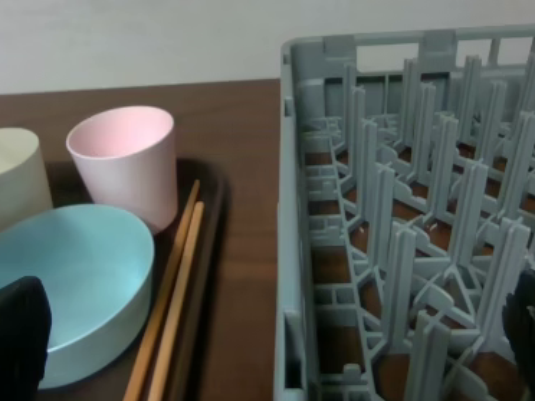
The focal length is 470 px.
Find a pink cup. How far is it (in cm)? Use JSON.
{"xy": [122, 140], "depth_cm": 37.6}
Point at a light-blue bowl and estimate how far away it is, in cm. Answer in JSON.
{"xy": [81, 246], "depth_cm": 33.4}
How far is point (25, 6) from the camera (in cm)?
58.9
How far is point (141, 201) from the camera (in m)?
0.349
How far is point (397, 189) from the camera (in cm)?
38.2
